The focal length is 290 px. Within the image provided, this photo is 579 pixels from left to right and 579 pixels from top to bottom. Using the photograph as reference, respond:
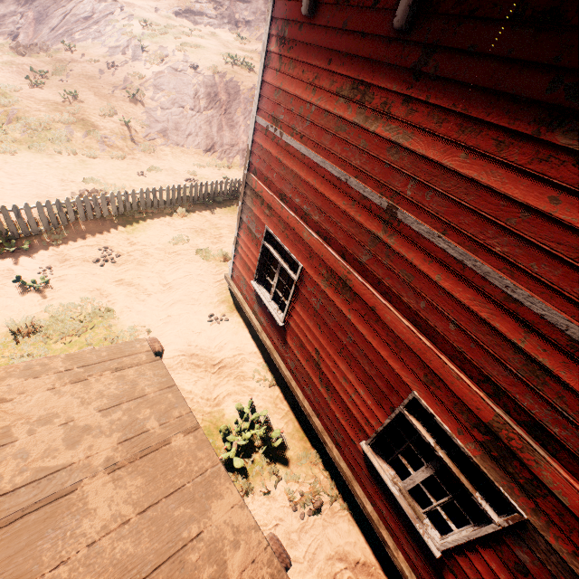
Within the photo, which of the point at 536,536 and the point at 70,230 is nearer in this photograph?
the point at 536,536

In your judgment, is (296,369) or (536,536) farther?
(296,369)

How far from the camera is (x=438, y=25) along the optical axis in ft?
8.83

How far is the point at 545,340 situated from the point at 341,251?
8.18 ft

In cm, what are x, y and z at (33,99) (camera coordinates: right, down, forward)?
(-1251, -929, 1412)

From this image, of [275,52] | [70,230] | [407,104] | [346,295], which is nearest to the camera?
[407,104]

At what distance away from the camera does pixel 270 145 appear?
533cm

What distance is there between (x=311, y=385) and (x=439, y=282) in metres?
3.27

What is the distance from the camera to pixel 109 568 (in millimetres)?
1479

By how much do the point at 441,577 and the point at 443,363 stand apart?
2.90 meters

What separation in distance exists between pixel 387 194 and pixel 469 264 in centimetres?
124

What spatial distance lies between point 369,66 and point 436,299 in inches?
110

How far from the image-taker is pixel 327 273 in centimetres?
456

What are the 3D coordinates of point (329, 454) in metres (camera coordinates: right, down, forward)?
(0.72, 2.94, 5.15)

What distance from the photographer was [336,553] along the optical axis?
4789 millimetres

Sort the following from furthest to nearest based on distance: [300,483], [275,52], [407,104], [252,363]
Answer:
[252,363] → [300,483] → [275,52] → [407,104]

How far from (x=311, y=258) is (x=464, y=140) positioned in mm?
2648

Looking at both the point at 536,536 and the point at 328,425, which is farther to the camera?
the point at 328,425

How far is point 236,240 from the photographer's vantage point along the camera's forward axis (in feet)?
23.9

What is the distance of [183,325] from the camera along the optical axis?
7.61 meters

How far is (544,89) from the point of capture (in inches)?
85.0

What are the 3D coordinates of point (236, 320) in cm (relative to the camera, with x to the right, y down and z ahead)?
(-145, 85, 791)

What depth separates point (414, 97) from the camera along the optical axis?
117 inches
